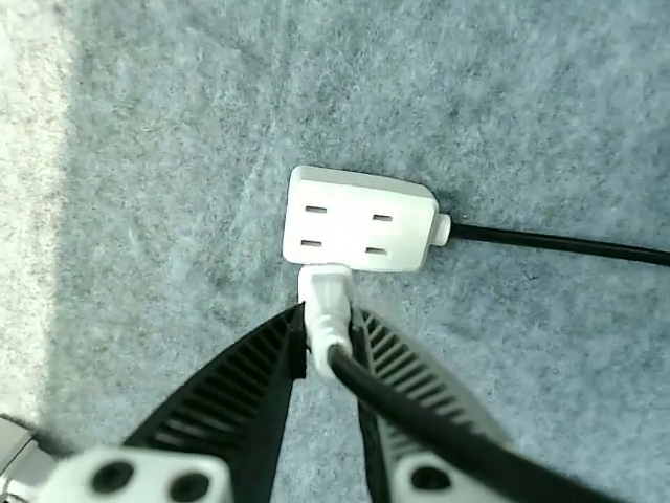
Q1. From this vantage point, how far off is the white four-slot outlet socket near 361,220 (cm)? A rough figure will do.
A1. about 15 centimetres

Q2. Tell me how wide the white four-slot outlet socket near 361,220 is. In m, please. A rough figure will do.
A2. about 0.03 metres

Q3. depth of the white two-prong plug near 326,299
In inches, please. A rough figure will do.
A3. about 5 inches

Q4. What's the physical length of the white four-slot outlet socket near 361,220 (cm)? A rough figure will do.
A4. about 6 centimetres

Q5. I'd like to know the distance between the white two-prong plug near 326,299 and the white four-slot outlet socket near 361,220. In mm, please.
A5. about 34 millimetres

